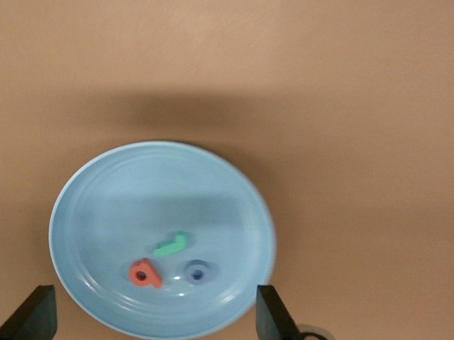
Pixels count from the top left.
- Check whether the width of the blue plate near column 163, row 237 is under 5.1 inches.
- no
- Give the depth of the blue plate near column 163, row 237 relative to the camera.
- 316 millimeters.
